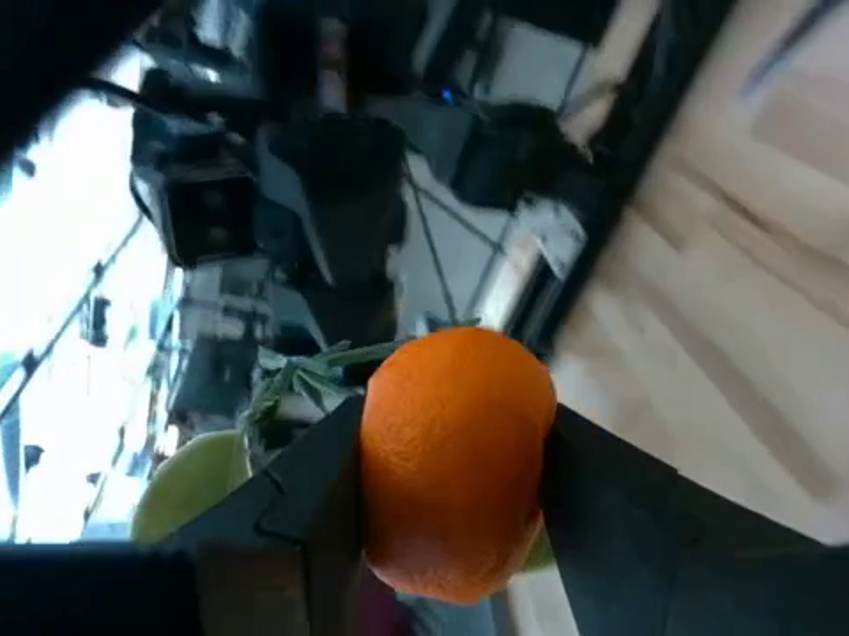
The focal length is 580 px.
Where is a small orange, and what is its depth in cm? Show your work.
Position in the image: (458, 408)
Edges: (433, 595), (470, 327)
Apparent size = √((470 − 433)² + (595 − 327)²) = 271 px
True size ≈ 4.2 cm
Depth = focal length × true size / apparent size = 580 × 4.2 / 271 = 9.0 cm
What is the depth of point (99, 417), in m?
4.10
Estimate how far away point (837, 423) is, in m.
0.28
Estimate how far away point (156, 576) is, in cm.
3.5
